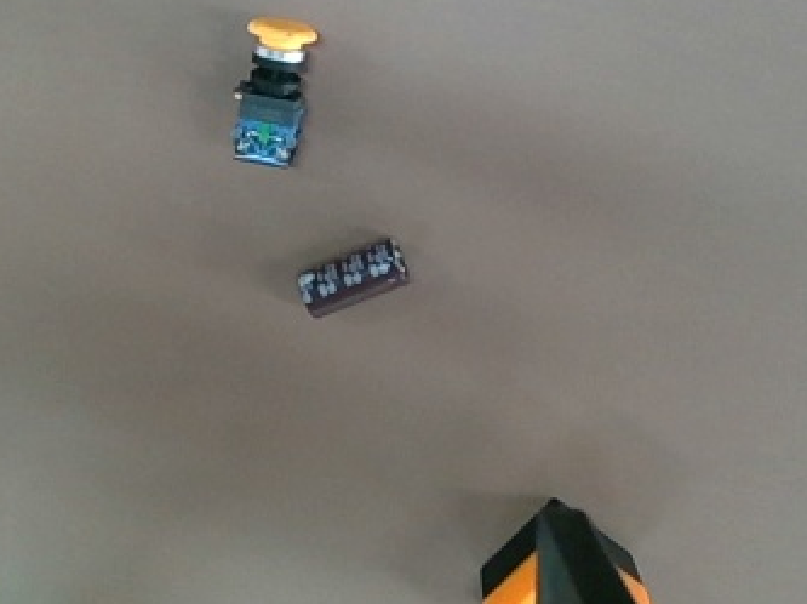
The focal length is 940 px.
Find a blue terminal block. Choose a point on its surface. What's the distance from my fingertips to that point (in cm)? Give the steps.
Where the fingertips would meet: pixel (271, 532), depth ≈ 16.4 cm
Blue terminal block: pixel (270, 115), depth ≈ 52.9 cm
Forward = object depth - fingertip depth = 52.9 - 16.4 = 36.5 cm
Right of the fingertips ≈ -2.5 cm
Down from the fingertips ≈ -10.2 cm
Distance = √(forward² + right² + down²) = √(36.5² + (-2.5)² + (-10.2)²) = 38.0 cm
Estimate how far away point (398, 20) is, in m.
0.538
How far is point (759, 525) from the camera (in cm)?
60.7
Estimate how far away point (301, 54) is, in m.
0.523
